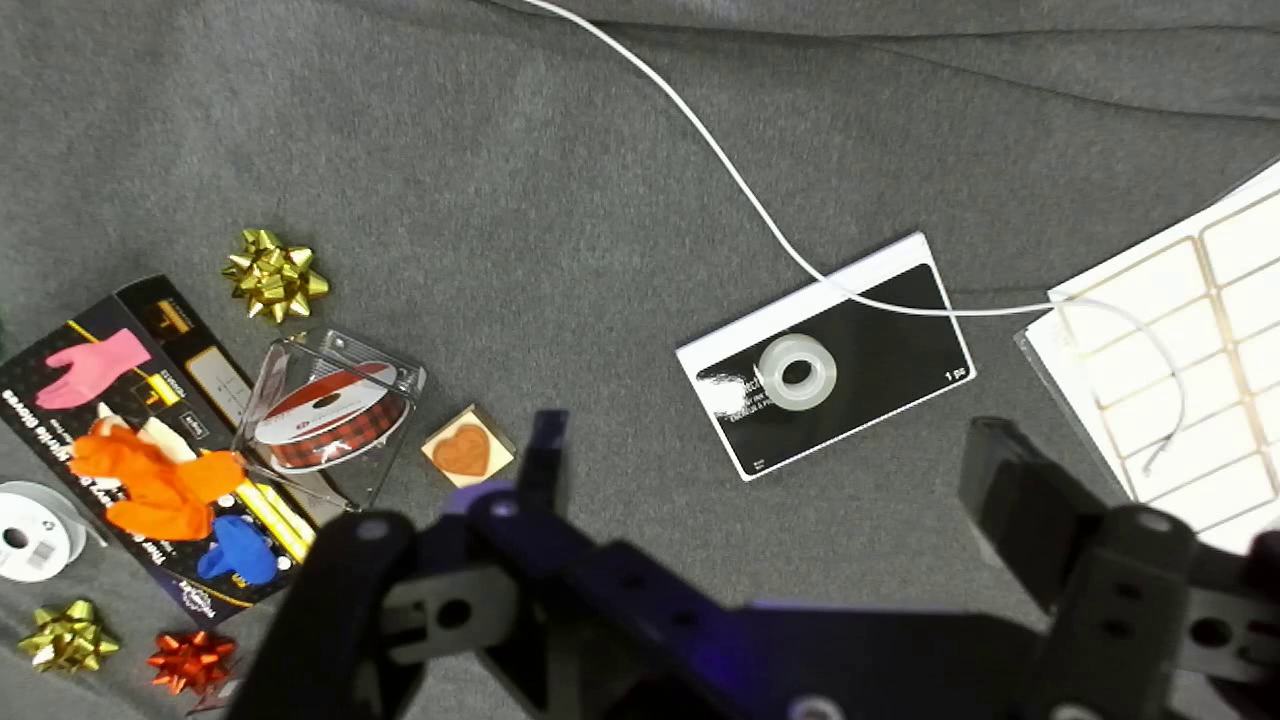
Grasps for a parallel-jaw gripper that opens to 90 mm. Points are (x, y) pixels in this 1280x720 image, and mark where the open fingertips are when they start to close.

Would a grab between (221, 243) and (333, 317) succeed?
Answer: Yes

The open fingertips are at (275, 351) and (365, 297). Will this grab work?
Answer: No

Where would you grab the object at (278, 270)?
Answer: [[233, 291], [328, 253]]

